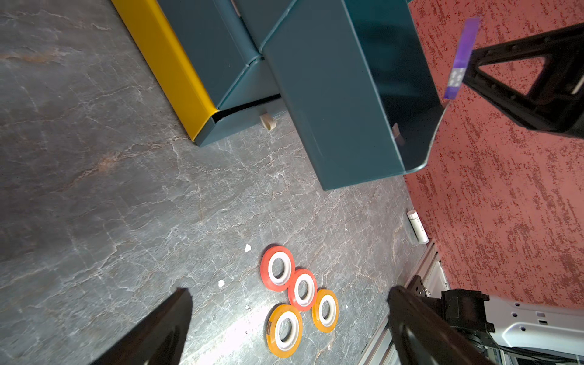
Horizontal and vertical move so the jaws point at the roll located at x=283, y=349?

Move the gripper 0.9 centimeters to the left and 20.3 centimeters down.

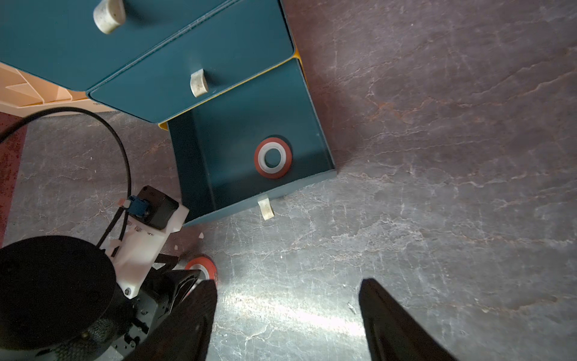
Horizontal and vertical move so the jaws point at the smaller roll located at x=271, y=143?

Move the gripper 2.0 centimeters to the left and 0.2 centimeters up.

